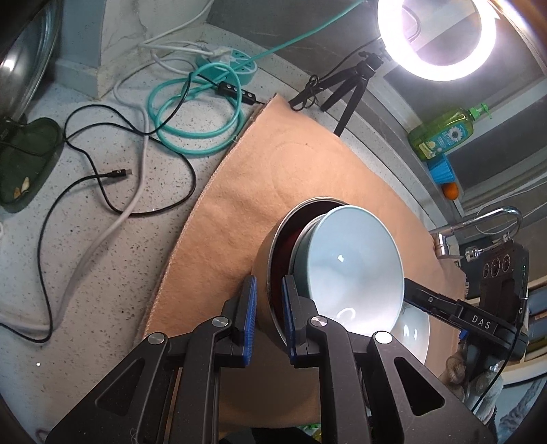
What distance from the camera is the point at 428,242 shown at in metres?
0.431

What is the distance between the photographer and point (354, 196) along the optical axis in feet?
1.006

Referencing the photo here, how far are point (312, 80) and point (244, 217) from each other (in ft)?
0.844

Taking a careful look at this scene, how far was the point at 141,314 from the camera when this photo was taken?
16.0cm

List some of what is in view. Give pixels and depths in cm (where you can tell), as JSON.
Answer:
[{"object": "speckled counter", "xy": [103, 260], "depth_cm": 15.5}, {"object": "steel pot", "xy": [270, 260]}, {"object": "coiled teal cable", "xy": [195, 113]}, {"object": "blue bowl", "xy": [356, 263], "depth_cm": 16.5}, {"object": "white bowl", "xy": [414, 331], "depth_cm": 24.6}, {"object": "small tripod", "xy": [345, 85], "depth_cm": 30.8}]

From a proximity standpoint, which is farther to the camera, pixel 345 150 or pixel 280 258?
pixel 345 150

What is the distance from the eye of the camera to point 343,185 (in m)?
0.302

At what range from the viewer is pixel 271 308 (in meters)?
0.114

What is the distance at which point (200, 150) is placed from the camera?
0.798 ft

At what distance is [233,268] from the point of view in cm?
18.7

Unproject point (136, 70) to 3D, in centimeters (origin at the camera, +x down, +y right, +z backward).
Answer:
(-25.5, -21.7, -21.7)

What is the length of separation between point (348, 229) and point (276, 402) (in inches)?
7.46

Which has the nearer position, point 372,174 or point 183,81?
point 183,81

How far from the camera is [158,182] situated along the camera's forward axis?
0.205 metres

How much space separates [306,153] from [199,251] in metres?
0.200

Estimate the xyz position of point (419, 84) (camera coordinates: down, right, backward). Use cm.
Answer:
(-38.9, 40.9, -36.4)

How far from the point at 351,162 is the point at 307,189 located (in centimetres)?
14.1

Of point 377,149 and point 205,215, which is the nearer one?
point 205,215
